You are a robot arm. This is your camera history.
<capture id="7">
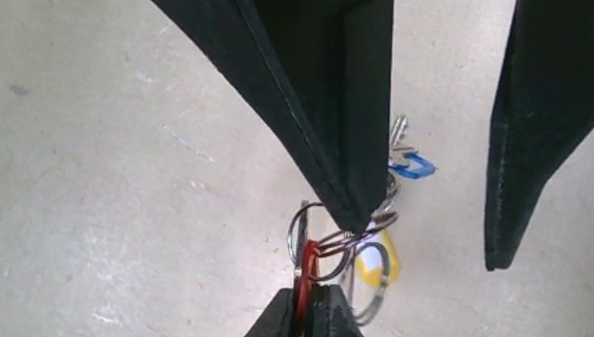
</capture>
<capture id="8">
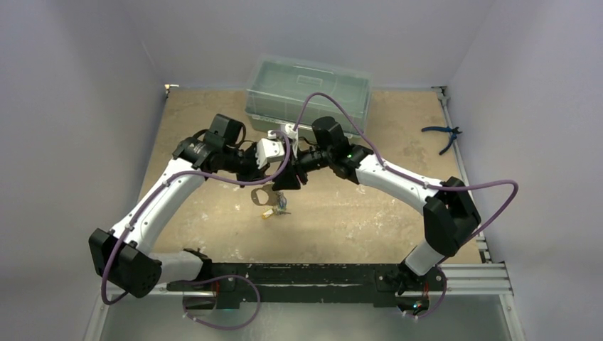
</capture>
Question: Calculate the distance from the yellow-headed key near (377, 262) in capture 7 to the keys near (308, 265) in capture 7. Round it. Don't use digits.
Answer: Twenty centimetres

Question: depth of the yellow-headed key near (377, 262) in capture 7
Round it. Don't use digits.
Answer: Thirty-three centimetres

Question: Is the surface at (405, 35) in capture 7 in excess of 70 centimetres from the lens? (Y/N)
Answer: N

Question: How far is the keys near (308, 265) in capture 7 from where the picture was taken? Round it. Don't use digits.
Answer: Fourteen centimetres

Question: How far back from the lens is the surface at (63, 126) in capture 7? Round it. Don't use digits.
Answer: Thirty-four centimetres

